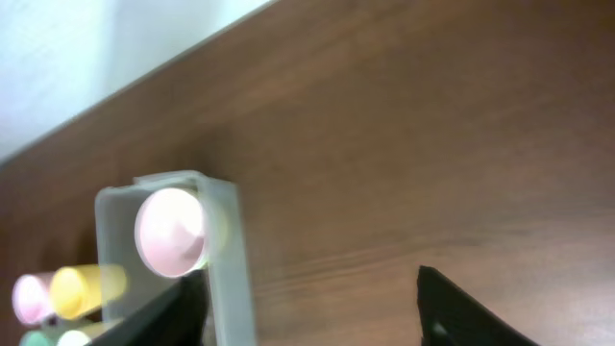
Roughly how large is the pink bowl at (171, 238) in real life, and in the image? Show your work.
True span ≈ 12.2 cm
Edge pixels: (171, 188), (171, 277)
Span in the image = 277 - 188 = 89 px
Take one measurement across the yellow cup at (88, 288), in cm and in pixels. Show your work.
True span ≈ 7.1 cm
Edge pixels: (85, 265), (91, 311)
Span in the image = sqrt((91 - 85)^2 + (311 - 265)^2) = 46 px
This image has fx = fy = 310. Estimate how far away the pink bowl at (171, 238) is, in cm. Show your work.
Distance = focal length * true span / span in the image = 310 * 12.2 / 89 = 42.5 cm
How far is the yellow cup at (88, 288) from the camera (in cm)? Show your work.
Distance = focal length * true span / span in the image = 310 * 7.1 / 46 = 47.8 cm
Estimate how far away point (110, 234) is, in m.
0.450
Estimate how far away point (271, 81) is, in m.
0.470
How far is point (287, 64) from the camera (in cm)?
46.3
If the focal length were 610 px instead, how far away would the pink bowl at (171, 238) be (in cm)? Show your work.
Distance = focal length * true span / span in the image = 610 * 12.2 / 89 = 83.6 cm
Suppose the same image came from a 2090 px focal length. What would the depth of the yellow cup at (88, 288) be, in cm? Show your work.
Distance = focal length * true span / span in the image = 2090 * 7.1 / 46 = 322.6 cm
